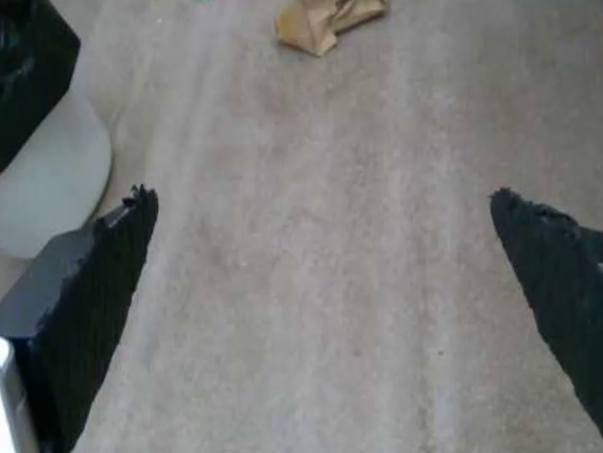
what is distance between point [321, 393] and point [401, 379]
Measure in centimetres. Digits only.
8.0

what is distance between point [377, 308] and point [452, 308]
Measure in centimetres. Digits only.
7.5

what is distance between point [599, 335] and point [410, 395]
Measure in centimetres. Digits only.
33.4

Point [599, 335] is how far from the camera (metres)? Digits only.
0.086

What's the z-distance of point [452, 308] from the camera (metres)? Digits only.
0.425

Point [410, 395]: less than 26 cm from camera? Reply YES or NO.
NO

